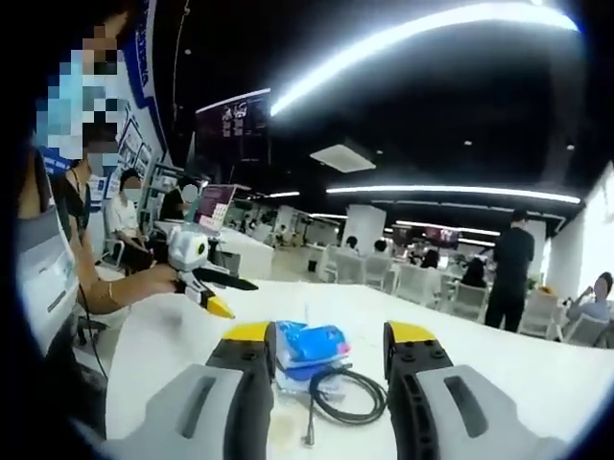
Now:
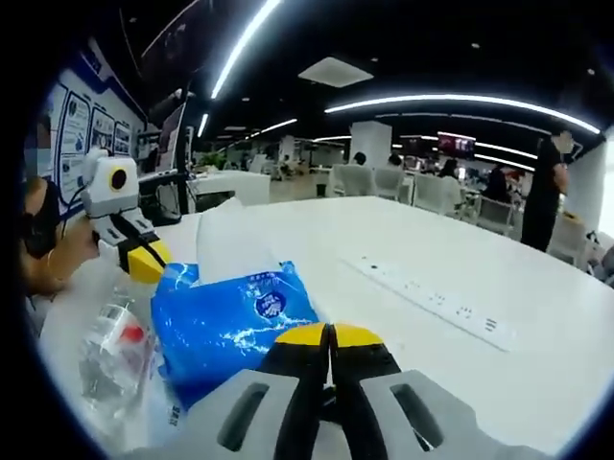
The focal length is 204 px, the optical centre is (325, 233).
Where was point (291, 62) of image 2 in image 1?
[306, 140]
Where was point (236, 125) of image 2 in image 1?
[242, 184]
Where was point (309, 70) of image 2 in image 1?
[320, 152]
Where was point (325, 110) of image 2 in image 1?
[327, 190]
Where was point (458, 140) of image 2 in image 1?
[443, 231]
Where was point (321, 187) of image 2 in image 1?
[313, 263]
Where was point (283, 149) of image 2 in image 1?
[280, 218]
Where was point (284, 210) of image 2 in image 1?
[298, 289]
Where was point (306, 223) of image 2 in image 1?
[316, 302]
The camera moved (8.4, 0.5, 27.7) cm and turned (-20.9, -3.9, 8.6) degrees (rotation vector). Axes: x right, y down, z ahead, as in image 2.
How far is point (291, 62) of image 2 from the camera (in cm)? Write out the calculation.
Same point in image 1: (306, 140)
Lens distortion: too large to triangulate
Depth by eye: about 253.6 cm
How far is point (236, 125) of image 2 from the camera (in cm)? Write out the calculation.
Same point in image 1: (242, 184)
Lens distortion: too large to triangulate
Depth by eye: about 443.8 cm
